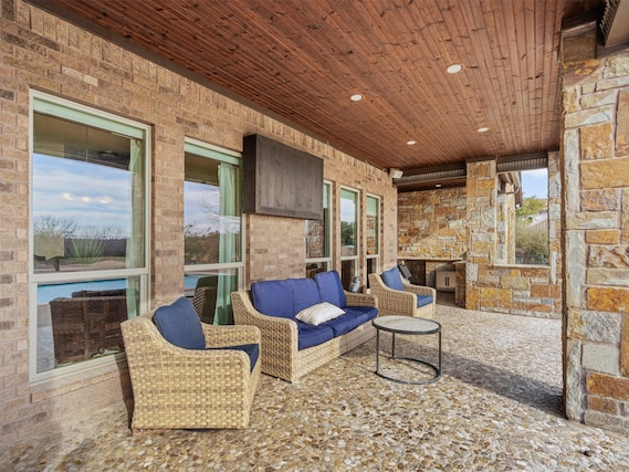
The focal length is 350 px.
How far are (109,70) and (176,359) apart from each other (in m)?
2.22

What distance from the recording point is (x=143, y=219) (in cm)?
297

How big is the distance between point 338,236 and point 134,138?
11.4ft

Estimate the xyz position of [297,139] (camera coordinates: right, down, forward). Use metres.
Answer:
(-0.23, -1.31, 4.74)

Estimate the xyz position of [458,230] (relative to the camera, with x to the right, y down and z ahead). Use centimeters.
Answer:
(354, -14, 867)

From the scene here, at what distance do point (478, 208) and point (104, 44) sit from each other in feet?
20.2

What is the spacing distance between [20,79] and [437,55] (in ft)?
10.1

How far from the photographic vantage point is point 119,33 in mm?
2629

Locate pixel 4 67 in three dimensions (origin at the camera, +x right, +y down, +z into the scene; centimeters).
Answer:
(-192, -104, 211)

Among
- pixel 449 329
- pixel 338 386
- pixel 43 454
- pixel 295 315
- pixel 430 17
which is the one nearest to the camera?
pixel 43 454

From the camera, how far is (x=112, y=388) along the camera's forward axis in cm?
263

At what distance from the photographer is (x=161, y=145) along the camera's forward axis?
9.84 ft

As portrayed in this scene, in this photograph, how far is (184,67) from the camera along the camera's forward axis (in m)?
3.14

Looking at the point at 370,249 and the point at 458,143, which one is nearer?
the point at 458,143

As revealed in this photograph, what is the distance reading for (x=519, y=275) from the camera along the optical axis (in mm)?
6168

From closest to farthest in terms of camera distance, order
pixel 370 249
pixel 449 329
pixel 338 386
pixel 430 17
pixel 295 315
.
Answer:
pixel 430 17
pixel 338 386
pixel 295 315
pixel 449 329
pixel 370 249

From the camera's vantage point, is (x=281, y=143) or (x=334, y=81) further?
(x=281, y=143)

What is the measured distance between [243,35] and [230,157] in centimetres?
138

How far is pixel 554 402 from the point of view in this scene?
9.11 feet

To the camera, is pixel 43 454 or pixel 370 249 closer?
pixel 43 454

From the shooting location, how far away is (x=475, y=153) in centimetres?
630

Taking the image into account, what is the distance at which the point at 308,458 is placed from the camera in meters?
2.02

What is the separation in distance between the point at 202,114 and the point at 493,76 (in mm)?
2849
